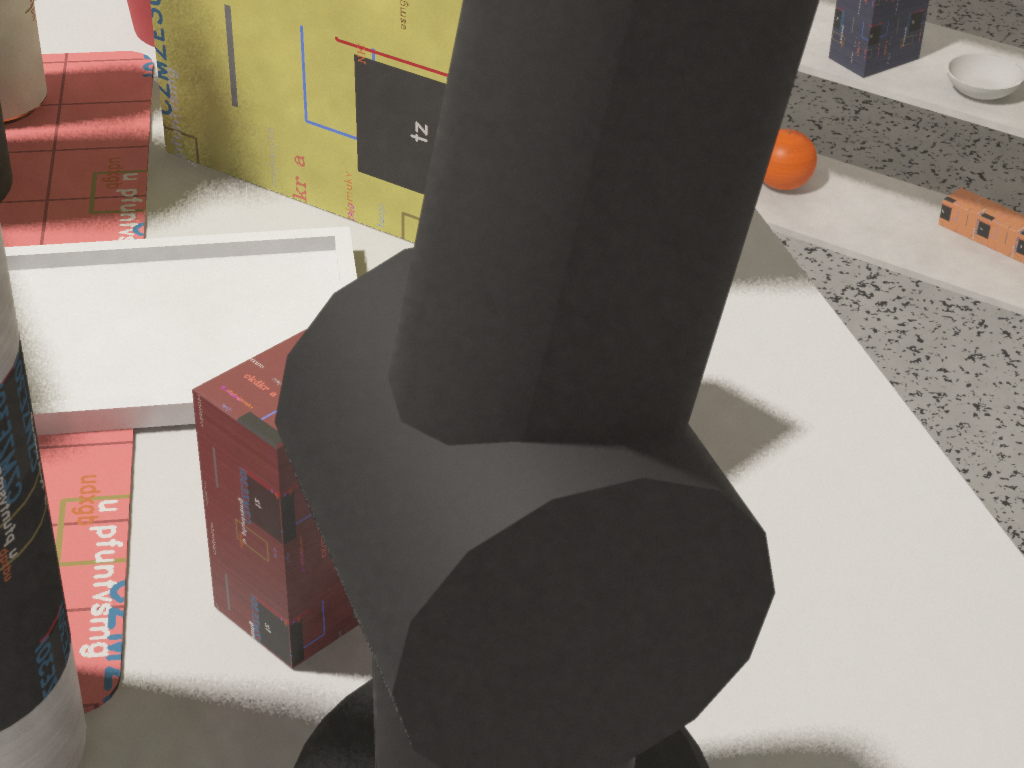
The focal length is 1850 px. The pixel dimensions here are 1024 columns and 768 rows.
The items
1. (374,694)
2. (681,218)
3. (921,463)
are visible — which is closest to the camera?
(681,218)

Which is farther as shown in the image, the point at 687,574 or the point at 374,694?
the point at 374,694

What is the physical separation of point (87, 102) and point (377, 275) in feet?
1.576

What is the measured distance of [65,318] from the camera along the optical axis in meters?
0.746

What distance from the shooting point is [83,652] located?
60.3 centimetres

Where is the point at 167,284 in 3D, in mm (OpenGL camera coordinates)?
(-142, 41, -766)

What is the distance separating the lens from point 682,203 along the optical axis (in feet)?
1.221

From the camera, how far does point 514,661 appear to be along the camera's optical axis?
41.2cm

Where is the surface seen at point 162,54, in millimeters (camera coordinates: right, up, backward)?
(-156, 147, -828)

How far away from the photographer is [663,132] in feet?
1.183

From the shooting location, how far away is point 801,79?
2.776 m

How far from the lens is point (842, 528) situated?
663 mm

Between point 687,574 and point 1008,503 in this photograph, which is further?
point 1008,503

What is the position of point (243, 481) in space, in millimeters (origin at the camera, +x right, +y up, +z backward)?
(-82, -30, -569)

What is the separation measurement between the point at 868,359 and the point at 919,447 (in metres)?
0.057

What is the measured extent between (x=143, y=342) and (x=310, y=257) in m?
0.087

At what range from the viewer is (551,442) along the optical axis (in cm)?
40.1

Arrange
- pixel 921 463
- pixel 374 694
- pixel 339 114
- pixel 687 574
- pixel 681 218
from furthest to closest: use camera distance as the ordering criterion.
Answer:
pixel 339 114 > pixel 921 463 > pixel 374 694 > pixel 687 574 > pixel 681 218

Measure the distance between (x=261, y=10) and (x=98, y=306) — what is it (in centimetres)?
14.3

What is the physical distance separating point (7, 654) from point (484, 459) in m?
0.181

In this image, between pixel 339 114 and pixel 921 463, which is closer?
pixel 921 463

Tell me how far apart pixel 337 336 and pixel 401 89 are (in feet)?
1.077

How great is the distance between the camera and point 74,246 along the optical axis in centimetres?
77.5
